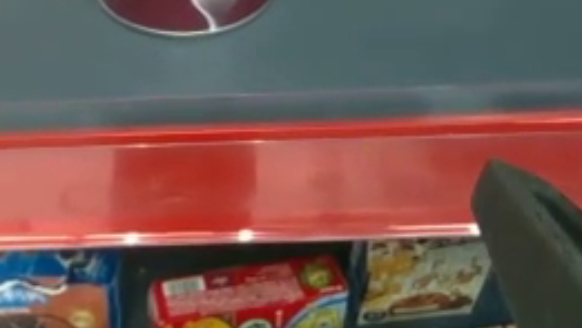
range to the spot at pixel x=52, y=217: 0.230m
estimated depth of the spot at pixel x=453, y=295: 0.633m
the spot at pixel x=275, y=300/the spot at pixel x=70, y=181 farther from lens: the spot at pixel x=275, y=300
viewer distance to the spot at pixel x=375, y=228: 0.250m
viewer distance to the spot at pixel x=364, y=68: 0.250m
